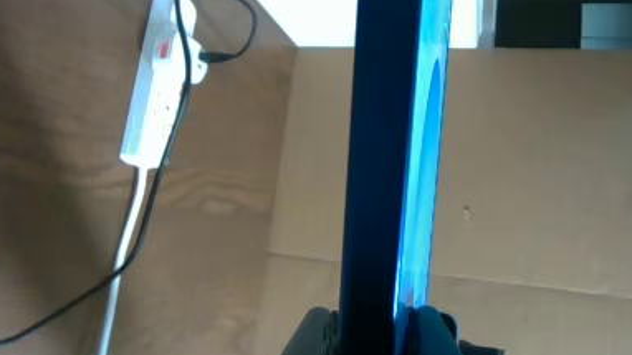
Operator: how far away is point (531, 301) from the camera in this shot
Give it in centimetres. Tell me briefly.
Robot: Somewhere near 87.2cm.
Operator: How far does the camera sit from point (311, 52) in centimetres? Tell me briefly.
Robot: It's roughly 106.1cm from the lens.
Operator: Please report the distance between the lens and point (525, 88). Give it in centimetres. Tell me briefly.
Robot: The depth is 90.2cm.
